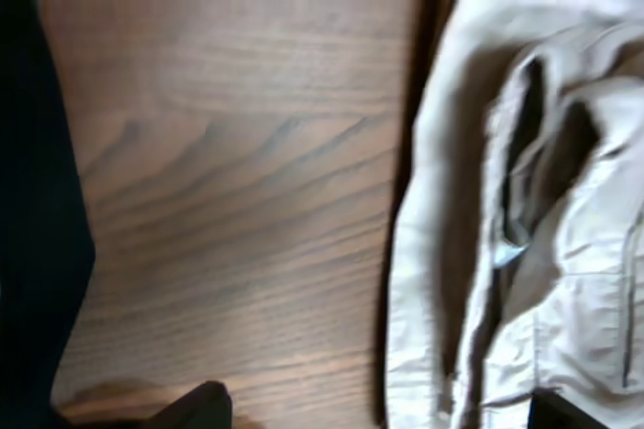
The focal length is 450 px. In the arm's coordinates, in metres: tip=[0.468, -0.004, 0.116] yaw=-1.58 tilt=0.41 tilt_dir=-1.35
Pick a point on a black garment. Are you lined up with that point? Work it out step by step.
Black garment: at (11, 178)
Going straight down, the gripper lands at: (274, 230)
Offset right in the image ≈ -0.089 m
Offset up in the image ≈ 0.031 m
Image right, in the arm's axes = (cos(yaw), sin(yaw)) = (cos(-1.58), sin(-1.58)) = (-0.009, -1.000)
Image up, in the arm's axes = (-sin(yaw), cos(yaw)) = (1.000, -0.009)
Move = offset right × image right + offset up × image up = -0.089 × (-0.009, -1.000) + 0.031 × (1.000, -0.009) = (0.032, 0.089) m
Goal = tip + move = (0.468, -0.004) + (0.032, 0.089) = (0.500, 0.085) m
Distance to move = √(0.032² + 0.089²) = 0.095 m
Lined up (within 0.02 m)? 0.095 ≥ 0.02, so no
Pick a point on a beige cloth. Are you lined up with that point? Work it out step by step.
Beige cloth: at (607, 218)
Going straight down, the gripper lands at: (274, 230)
Offset right in the image ≈ 0.172 m
Offset up in the image ≈ -0.003 m
Image right, in the arm's axes = (cos(yaw), sin(yaw)) = (cos(-1.58), sin(-1.58)) = (-0.009, -1.000)
Image up, in the arm's axes = (-sin(yaw), cos(yaw)) = (1.000, -0.009)
Move = offset right × image right + offset up × image up = 0.172 × (-0.009, -1.000) + (-0.003) × (1.000, -0.009) = (-0.005, -0.172) m
Goal = tip + move = (0.468, -0.004) + (-0.005, -0.172) = (0.463, -0.176) m
Distance to move = √((-0.005)² + (-0.172)²) = 0.172 m
Lined up (within 0.02 m)? 0.172 ≥ 0.02, so no
